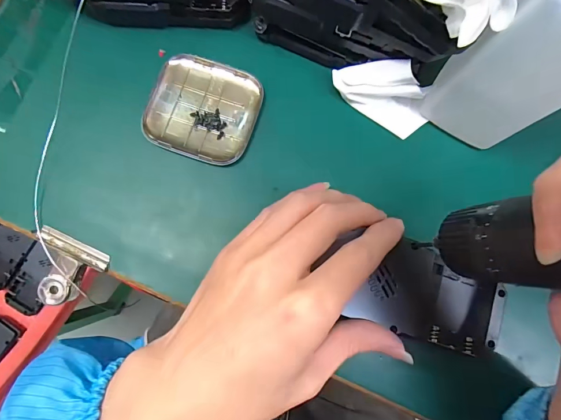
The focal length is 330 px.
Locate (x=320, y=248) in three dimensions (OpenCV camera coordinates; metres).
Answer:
(0.020, 0.020, 0.171)

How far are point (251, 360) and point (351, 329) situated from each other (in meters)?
0.063

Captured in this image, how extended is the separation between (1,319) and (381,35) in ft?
1.811

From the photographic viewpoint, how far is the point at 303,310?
5.34 inches

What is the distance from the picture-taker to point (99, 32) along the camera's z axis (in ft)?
0.691

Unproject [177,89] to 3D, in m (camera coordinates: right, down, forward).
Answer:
(-0.072, -0.085, 0.224)

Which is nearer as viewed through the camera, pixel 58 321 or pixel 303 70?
pixel 303 70

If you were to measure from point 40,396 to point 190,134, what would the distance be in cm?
17.7

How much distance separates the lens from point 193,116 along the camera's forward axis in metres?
0.223

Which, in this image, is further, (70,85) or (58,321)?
(58,321)

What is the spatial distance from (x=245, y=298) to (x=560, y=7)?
0.178 meters

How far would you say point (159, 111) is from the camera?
219 millimetres

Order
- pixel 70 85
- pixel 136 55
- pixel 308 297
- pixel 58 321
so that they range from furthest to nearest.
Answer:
pixel 58 321, pixel 136 55, pixel 70 85, pixel 308 297

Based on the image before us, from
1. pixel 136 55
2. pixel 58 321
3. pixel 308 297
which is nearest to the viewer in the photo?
pixel 308 297

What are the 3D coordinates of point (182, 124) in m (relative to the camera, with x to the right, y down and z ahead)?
(-0.068, -0.060, 0.222)

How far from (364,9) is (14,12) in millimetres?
248

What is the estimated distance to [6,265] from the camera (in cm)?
44.0

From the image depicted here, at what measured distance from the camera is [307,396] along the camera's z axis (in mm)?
164

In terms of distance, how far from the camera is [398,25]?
0.585ft

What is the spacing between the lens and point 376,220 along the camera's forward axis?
0.196m

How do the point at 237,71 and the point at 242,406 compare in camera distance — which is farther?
the point at 237,71

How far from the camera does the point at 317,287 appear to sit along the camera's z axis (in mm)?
146

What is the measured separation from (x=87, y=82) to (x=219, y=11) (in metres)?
0.103
